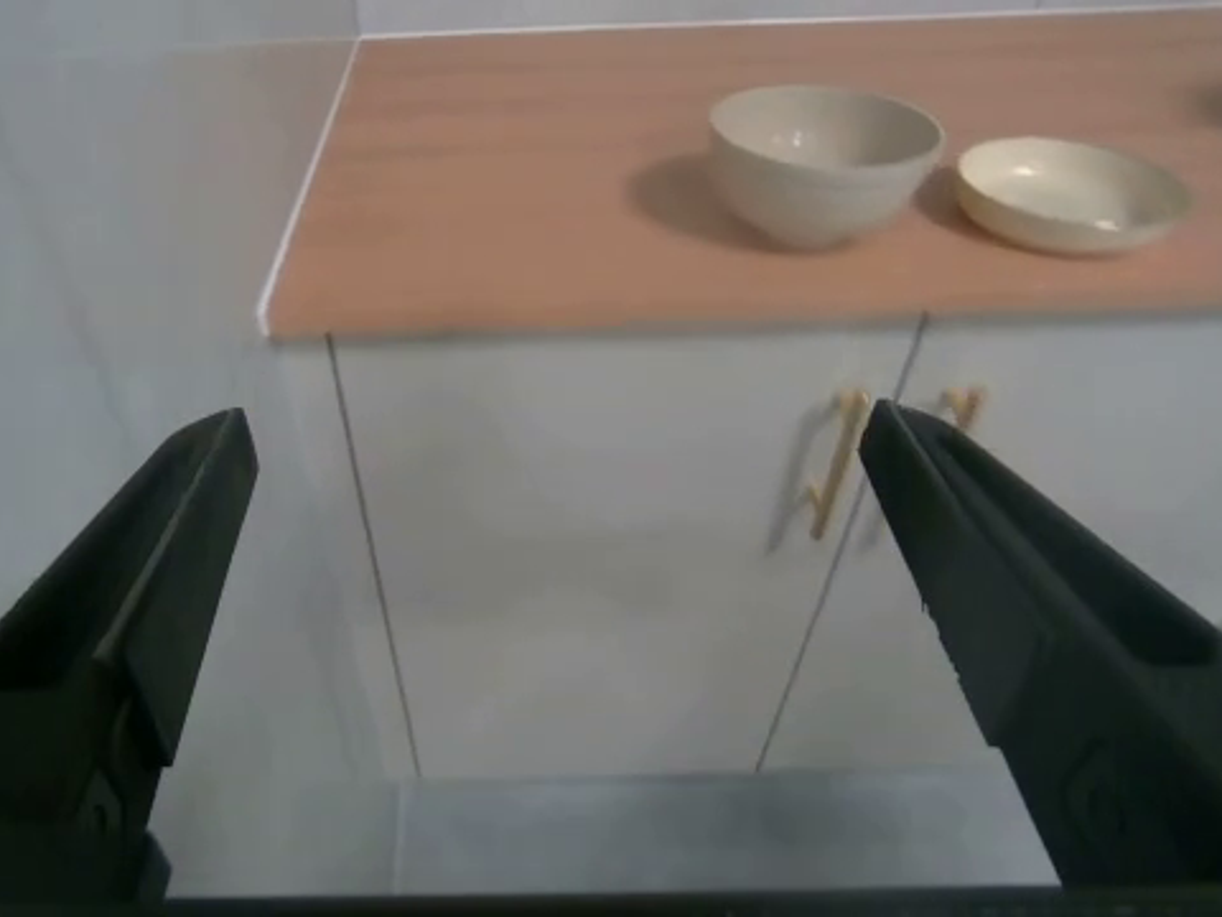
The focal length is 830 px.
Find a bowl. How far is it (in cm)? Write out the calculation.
Pixel: (790, 187)
Opposite edges: (711, 168), (930, 168)
Span in pixels = 930 − 711 = 219 px
True span ≈ 12.5 cm
Depth = focal length × true span / span in pixels = 830 × 12.5 / 219 = 47.4 cm
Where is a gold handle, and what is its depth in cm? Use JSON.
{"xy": [851, 398], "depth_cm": 56.2}
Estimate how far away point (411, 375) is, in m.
0.522
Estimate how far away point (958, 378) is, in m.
0.557
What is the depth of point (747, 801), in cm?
103.3
